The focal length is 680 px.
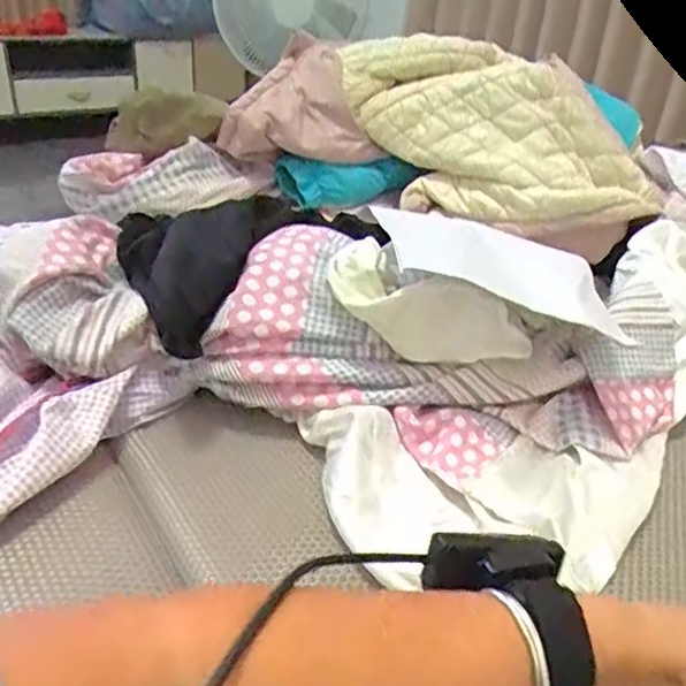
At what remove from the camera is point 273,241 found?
55.6cm

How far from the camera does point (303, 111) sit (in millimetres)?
771

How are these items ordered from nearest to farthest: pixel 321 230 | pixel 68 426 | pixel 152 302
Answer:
pixel 68 426 < pixel 152 302 < pixel 321 230

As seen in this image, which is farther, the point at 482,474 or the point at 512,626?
the point at 482,474

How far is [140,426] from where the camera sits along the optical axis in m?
0.537

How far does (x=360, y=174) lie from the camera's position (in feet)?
2.624

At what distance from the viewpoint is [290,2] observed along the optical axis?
1.264m

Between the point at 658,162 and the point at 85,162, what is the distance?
64.7 centimetres

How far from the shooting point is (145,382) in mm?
541

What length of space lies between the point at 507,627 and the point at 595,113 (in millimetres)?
649

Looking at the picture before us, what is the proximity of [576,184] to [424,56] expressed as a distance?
0.223 m

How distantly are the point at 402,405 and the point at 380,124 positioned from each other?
0.407 m

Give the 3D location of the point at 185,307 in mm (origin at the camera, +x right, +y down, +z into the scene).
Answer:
(-125, -28, 538)

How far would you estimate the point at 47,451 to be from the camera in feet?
1.475

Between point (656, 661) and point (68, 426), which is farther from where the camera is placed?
point (68, 426)

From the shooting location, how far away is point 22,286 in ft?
1.724

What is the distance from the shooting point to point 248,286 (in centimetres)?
52.7

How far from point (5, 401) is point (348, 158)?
18.64 inches

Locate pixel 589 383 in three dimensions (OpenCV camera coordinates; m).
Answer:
(0.208, 0.034, 0.572)

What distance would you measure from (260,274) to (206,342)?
0.068 m

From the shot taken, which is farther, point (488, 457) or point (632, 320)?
point (632, 320)

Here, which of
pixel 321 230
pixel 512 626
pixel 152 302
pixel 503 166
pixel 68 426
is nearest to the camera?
pixel 512 626

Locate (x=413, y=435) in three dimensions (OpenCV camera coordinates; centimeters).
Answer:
(5.4, 7.1, 51.9)
